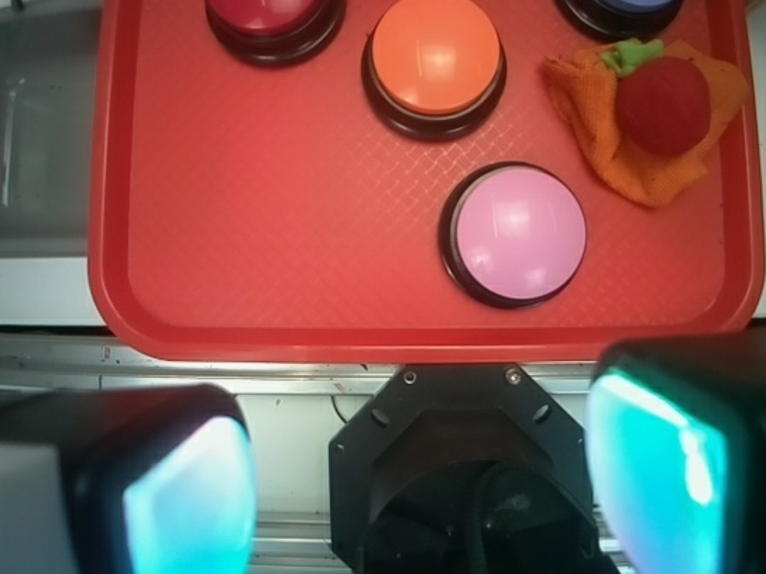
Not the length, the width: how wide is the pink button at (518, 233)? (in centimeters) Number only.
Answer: 8.3
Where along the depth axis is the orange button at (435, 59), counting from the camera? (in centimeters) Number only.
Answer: 25.6
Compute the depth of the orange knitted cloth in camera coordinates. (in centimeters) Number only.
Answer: 26.9
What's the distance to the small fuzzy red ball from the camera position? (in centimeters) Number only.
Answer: 23.3
